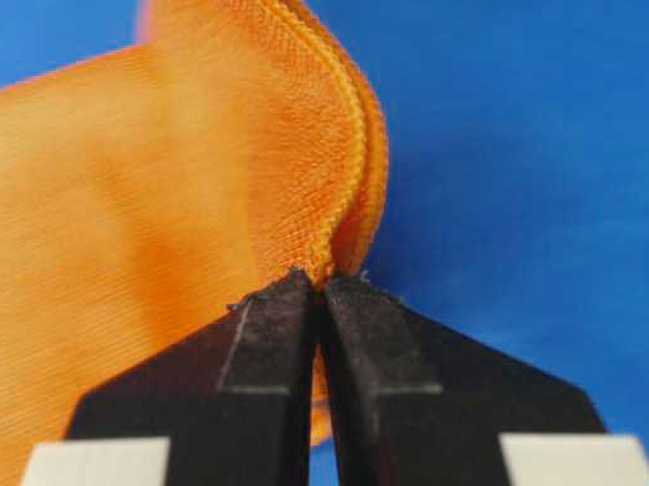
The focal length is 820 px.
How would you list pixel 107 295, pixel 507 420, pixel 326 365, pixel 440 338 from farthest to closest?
pixel 107 295 → pixel 326 365 → pixel 440 338 → pixel 507 420

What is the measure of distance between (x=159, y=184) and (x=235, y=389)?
18.8 cm

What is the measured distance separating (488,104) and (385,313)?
0.183 meters

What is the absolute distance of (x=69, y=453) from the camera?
7.6cm

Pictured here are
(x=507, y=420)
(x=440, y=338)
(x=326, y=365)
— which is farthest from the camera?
(x=326, y=365)

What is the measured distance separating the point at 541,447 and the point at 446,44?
0.235 meters

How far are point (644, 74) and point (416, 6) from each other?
83 millimetres

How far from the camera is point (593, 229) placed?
274mm

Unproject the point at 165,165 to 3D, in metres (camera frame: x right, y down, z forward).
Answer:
(-0.052, -0.026, 0.269)

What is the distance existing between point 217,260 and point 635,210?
0.138m

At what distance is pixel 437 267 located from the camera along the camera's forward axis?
0.888 ft

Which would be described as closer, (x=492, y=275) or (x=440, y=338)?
(x=440, y=338)

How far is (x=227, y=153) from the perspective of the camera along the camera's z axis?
0.837 ft

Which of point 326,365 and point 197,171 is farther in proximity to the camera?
point 197,171

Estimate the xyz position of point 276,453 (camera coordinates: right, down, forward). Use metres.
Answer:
(-0.005, 0.020, 0.079)

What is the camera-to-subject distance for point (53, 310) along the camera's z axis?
0.257 meters

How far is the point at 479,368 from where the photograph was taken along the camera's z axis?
0.095m

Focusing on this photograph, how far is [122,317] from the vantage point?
0.839ft

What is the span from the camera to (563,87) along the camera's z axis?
289mm

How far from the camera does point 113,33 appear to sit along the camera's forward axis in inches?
11.65

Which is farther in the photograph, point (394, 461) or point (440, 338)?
point (440, 338)

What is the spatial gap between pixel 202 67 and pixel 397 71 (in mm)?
73

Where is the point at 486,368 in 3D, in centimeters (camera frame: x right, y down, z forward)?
(1.9, 1.4, 9.5)
